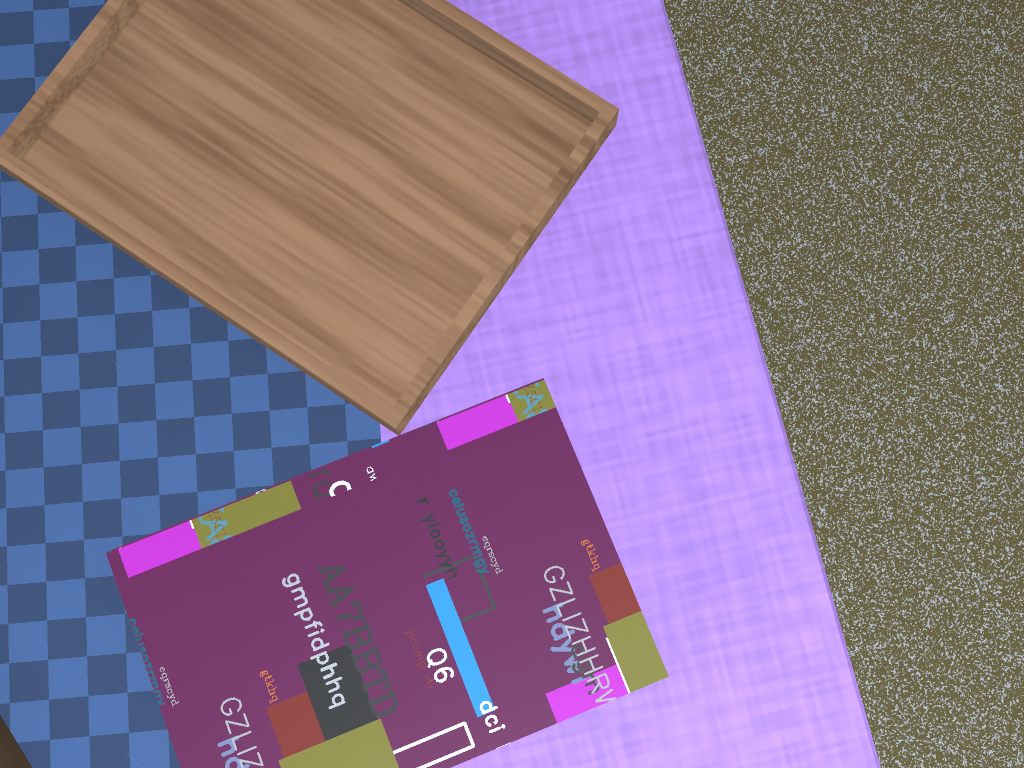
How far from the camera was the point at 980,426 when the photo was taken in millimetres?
1499

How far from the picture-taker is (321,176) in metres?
0.673

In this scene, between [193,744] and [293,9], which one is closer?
[193,744]

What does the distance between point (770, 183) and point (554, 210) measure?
92.9 cm

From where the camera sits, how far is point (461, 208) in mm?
670

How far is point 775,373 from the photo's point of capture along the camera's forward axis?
151.1cm

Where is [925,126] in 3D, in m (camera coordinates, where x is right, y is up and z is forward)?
(0.434, 0.270, 1.565)

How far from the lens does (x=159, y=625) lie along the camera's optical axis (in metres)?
0.626

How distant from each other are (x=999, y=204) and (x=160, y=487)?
113.9cm

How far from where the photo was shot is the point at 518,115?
0.679m

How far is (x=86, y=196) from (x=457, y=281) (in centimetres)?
17.2

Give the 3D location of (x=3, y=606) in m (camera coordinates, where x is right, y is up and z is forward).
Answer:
(-0.217, -0.095, 0.637)

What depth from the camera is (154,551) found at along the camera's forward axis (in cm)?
63.2

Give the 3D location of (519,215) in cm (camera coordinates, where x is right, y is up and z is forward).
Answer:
(0.3, 7.6, 66.9)

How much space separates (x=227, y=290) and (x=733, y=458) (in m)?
0.235

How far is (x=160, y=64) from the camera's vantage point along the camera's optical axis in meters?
0.684

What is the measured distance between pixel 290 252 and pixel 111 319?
8.5cm

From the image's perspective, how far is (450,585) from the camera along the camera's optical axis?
629mm

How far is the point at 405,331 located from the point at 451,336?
2.8cm

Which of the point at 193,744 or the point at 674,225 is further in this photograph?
the point at 674,225
